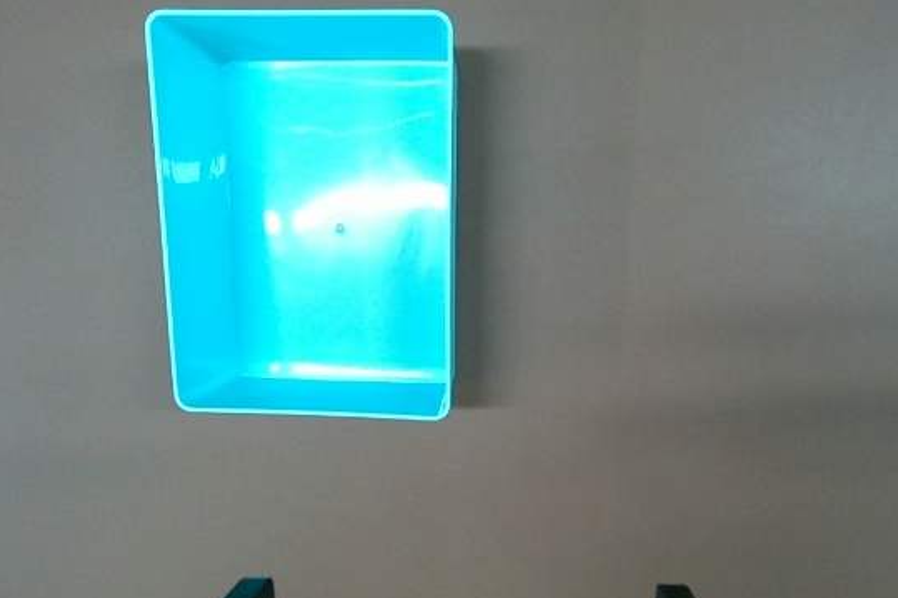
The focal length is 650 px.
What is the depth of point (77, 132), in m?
0.61
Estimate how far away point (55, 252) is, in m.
0.64
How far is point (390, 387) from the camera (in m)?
0.63
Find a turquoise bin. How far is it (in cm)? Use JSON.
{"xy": [304, 124], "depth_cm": 60.2}
